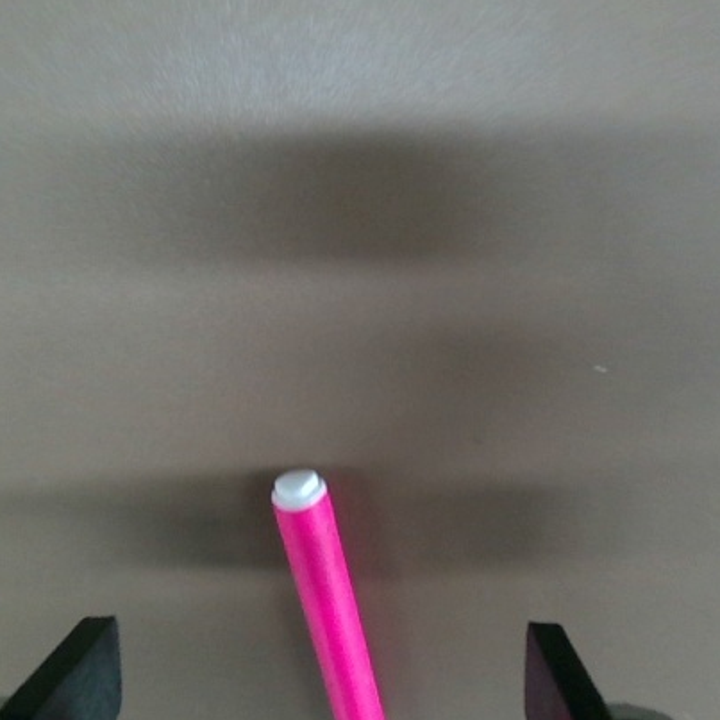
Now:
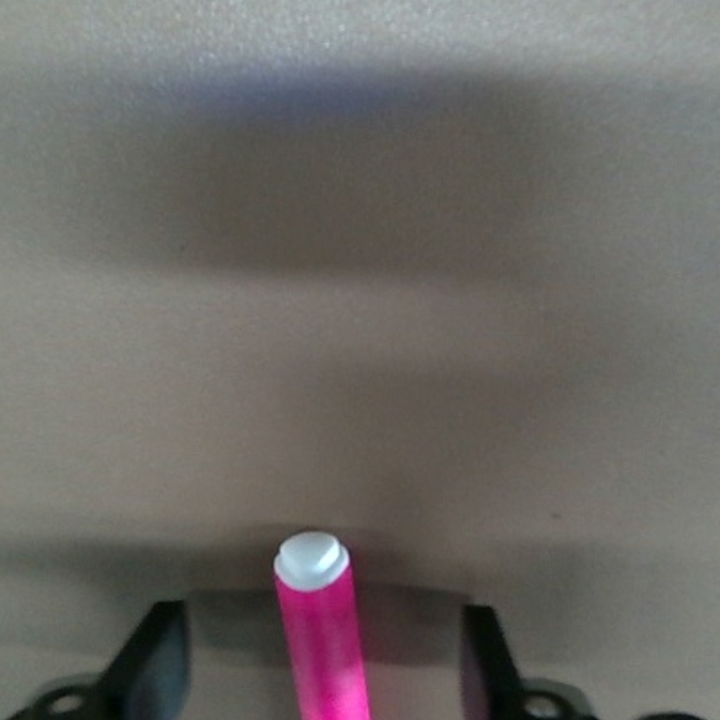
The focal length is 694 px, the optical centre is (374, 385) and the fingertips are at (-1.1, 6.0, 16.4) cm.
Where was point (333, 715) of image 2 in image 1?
[330, 613]
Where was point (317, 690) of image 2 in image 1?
[315, 592]
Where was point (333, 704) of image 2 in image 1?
[329, 604]
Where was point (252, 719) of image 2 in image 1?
[266, 619]
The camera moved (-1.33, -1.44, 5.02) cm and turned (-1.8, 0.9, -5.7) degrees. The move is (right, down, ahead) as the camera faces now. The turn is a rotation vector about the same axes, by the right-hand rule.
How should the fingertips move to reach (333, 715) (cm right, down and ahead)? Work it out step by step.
Match in image 1: (330, 613)
Lens distortion: small
With the camera's turn undone = (330, 613) rotated by (1.8, -0.9, 5.7) degrees = (298, 583)
Disparity in y = 583 - 715 = -132 px
Pixels from centre = 583 - 385 = 198 px
Depth = (focal length × move down - pixels from centre × move ahead) / disparity = (694 × (-1.44) - 198 × 5.02) / (-132) = (-999.36 - 993.96) / (-132) = -1993.32 / (-132) = 15.1 cm
Right of the camera = (x - centre x) × depth / focal length = (333 - 374) × 15.1 / 694 = -0.9 cm
Down from the camera = (y - centre y) × depth / focal length = (715 - 385) × 15.1 / 694 = 7.2 cm
Offset = (right, down, depth) - fingertips = (-0.9, 7.2, 15.1) - (-1.1, 6.0, 16.4) = (0.2, 1.2, -1.3) cm
Between the fingers? maybe
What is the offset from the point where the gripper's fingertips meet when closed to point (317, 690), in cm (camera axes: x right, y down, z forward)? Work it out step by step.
Match in image 1: (315, 592)
Lens distortion: small
With the camera's turn undone = (315, 592) rotated by (1.8, -0.9, 5.7) degrees = (286, 561)
Disparity in y = 561 - 690 = -129 px
Pixels from centre = 561 - 385 = 176 px
Depth = (focal length × move down - pixels from centre × move ahead) / disparity = (694 × (-1.44) - 176 × 5.02) / (-129) = (-999.36 - 883.52) / (-129) = -1882.88 / (-129) = 14.6 cm
Right of the camera = (x - centre x) × depth / focal length = (317 - 374) × 14.6 / 694 = -1.2 cm
Down from the camera = (y - centre y) × depth / focal length = (690 - 385) × 14.6 / 694 = 6.4 cm
Offset = (right, down, depth) - fingertips = (-1.2, 6.4, 14.6) - (-1.1, 6.0, 16.4) = (-0.1, 0.4, -1.8) cm
Between the fingers? yes
